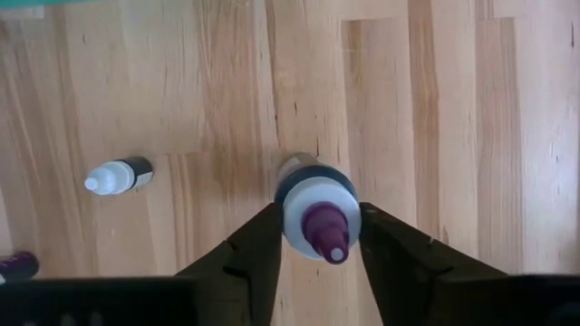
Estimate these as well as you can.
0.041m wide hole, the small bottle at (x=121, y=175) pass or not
yep
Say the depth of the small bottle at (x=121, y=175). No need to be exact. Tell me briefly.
Around 0.15m.
